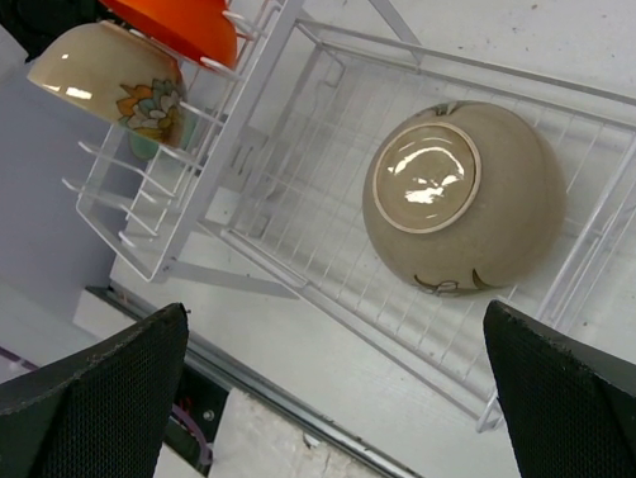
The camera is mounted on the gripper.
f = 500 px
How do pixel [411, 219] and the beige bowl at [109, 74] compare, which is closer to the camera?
The beige bowl at [109, 74]
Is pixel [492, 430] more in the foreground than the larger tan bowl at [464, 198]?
No
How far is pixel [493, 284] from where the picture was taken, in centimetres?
40.4 cm
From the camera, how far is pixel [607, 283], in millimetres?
418 mm
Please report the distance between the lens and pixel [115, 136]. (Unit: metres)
0.479 m
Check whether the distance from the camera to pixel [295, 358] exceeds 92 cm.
No
